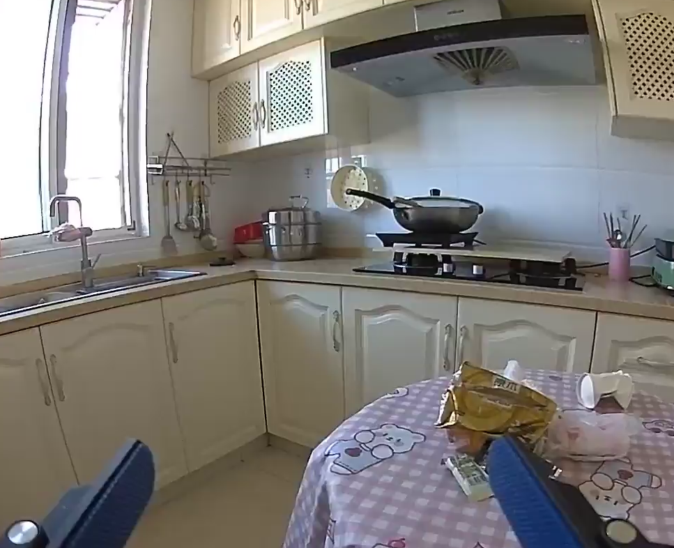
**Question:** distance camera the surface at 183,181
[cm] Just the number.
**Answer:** 200.1

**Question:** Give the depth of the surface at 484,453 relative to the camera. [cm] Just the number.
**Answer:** 42.6

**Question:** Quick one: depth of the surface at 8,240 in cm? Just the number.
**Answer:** 134.3

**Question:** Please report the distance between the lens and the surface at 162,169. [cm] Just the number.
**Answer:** 189.3

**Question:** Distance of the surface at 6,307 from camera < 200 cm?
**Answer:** Yes

